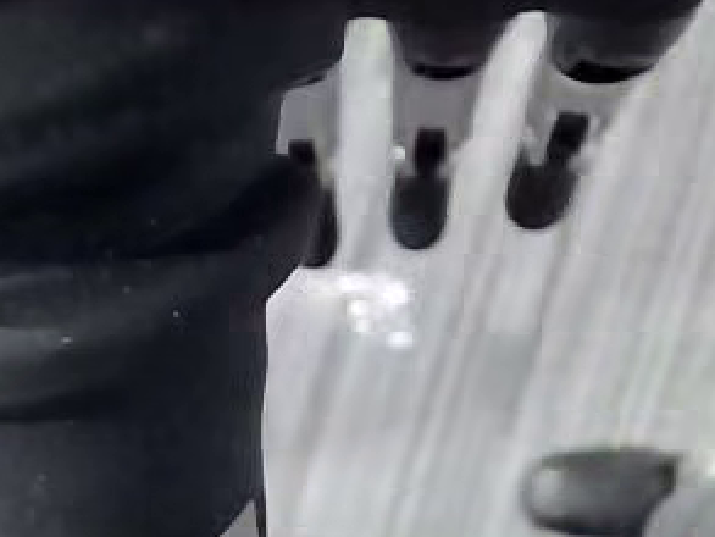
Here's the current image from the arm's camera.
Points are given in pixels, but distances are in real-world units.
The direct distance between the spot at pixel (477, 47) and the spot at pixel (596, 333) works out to 473mm.
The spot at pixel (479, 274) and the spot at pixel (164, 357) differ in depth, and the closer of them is the spot at pixel (164, 357).
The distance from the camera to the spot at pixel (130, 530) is 66mm.
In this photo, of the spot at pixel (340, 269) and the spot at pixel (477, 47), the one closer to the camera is the spot at pixel (477, 47).
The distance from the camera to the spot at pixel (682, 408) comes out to 527mm.
